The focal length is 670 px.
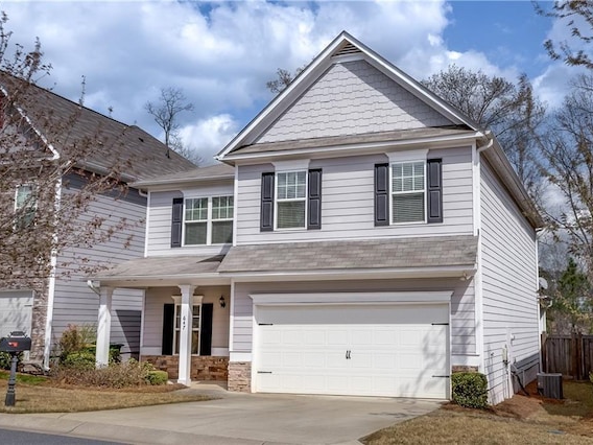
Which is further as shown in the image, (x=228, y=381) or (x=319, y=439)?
(x=228, y=381)

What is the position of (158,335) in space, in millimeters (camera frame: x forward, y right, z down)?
(19625, -4048, 3315)

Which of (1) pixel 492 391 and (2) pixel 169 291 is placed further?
(2) pixel 169 291

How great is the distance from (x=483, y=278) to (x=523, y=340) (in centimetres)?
706

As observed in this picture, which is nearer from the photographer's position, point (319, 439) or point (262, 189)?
point (319, 439)

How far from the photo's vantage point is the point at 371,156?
1591cm

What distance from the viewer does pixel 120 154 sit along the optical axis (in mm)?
23734

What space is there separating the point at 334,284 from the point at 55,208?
7.46 meters

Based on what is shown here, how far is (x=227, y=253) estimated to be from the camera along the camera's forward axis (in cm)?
1839

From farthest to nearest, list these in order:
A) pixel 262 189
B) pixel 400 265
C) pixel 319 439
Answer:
1. pixel 262 189
2. pixel 400 265
3. pixel 319 439

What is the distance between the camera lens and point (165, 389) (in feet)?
53.2

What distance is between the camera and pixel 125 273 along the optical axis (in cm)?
1848

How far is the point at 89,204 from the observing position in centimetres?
2059

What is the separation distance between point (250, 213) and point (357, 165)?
305 cm

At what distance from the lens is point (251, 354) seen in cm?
1625

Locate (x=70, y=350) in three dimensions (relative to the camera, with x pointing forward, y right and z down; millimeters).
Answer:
(19219, -6477, 3665)

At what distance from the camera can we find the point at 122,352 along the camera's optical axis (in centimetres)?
2131

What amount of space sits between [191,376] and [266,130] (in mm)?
7214

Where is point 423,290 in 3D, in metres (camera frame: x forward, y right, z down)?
(14.85, 2.81, 1.51)

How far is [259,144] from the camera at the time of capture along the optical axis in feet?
57.5

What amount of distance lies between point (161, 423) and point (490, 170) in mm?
10163

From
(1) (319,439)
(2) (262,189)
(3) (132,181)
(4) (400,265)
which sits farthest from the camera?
(3) (132,181)

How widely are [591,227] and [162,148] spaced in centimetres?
1967
